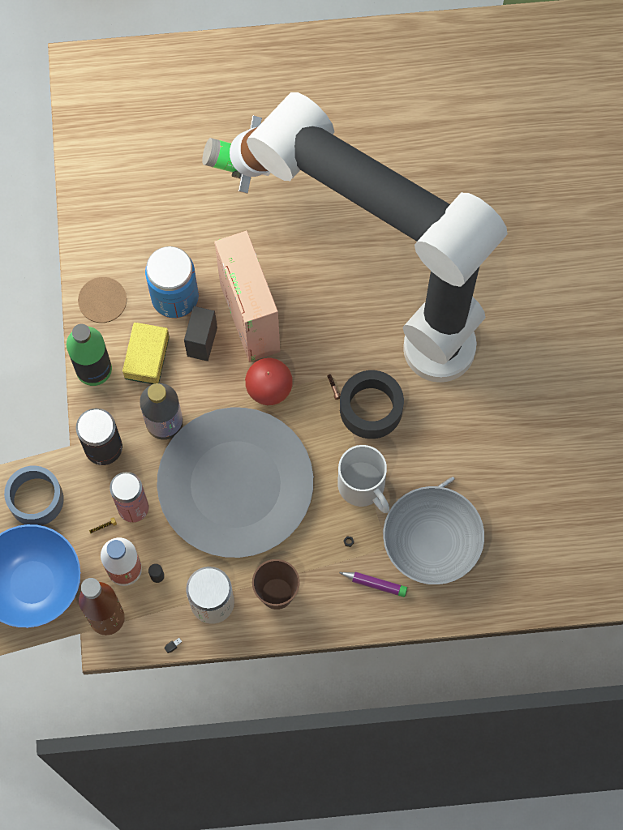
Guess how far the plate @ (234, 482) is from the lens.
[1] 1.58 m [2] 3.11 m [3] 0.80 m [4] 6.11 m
[2]
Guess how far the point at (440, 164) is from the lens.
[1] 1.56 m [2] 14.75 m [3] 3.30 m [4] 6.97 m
[3]
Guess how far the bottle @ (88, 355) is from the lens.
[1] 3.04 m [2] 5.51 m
[1]
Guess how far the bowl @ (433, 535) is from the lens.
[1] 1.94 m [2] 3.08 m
[2]
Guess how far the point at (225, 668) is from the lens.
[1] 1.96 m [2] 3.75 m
[2]
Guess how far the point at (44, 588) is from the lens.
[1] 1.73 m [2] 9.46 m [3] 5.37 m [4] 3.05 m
[4]
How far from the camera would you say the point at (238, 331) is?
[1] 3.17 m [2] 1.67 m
[1]
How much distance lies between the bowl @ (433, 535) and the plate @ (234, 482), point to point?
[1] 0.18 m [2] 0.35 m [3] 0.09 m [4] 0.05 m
[2]
